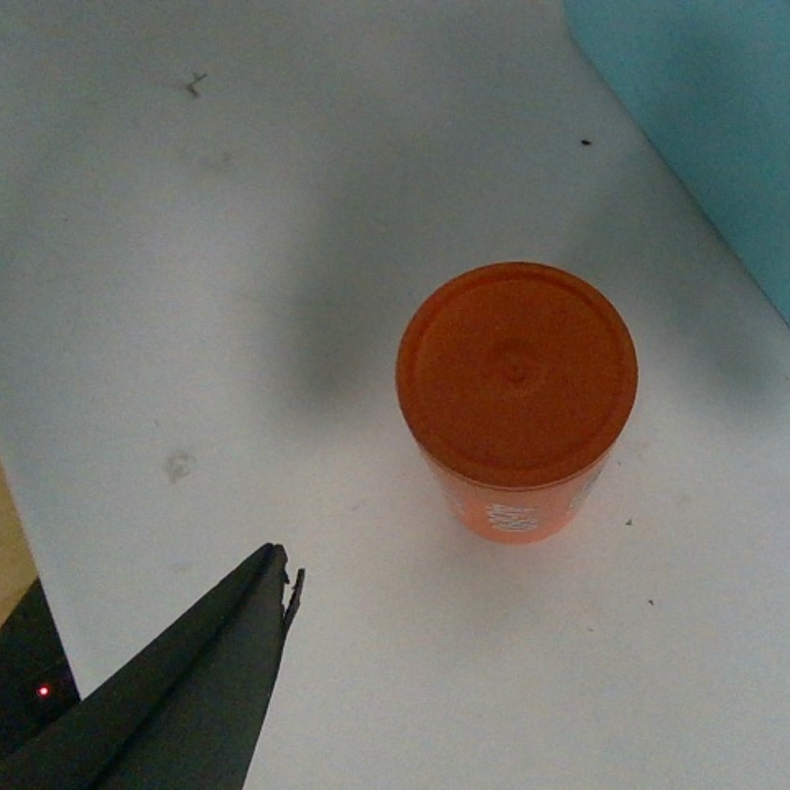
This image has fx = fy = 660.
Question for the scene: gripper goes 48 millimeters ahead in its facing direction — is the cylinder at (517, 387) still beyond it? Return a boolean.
false
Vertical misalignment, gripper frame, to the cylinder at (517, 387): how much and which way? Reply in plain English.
Moving 12 millimeters up aligns it.
